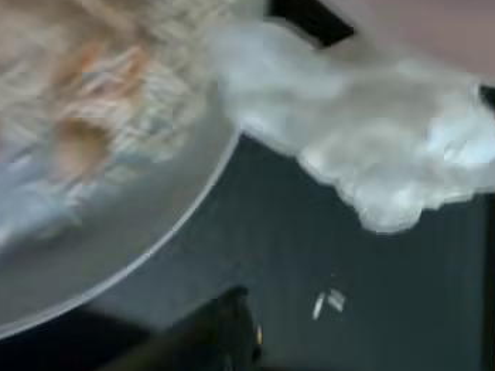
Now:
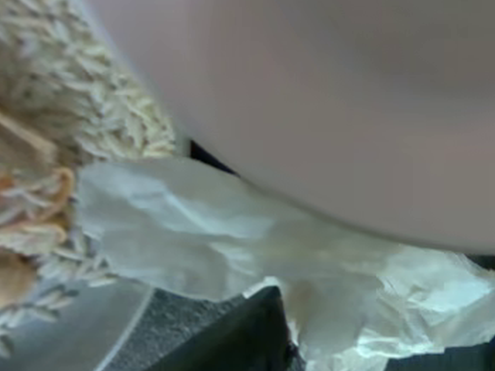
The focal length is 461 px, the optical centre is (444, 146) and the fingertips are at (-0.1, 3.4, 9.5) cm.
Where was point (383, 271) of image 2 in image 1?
[428, 133]
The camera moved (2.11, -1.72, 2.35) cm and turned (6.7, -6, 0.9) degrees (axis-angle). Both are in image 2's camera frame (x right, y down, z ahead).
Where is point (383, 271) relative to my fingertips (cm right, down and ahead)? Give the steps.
In image 1: (428, 133)
Lens distortion: small
Without the rotation = (428, 133) rotated by (-6.7, 6, -0.9) degrees = (477, 187)
Shift in x = 477 − 383 = 94 px
Pixels from centre = 477 − 444 = 33 px
Depth = (focal length × move right − pixels from centre × move ahead) ÷ shift = (461 × 2.11 − 33 × 2.35) ÷ 94 = (972.71 − 77.55) ÷ 94 = 895.16 ÷ 94 = 9.5 cm
Right of the camera = (x − centre x) × depth ÷ focal length = (383 − 444) × 9.5 ÷ 461 = -1.3 cm
Down from the camera = (y − centre y) × depth ÷ focal length = (271 − 146) × 9.5 ÷ 461 = 2.6 cm
From the fingertips = (right, down, depth) − fingertips = (-1.3, 2.6, 9.5) − (-0.1, 3.4, 9.5) = (-1.2, -0.8, 0.0) cm
Between the fingers? yes
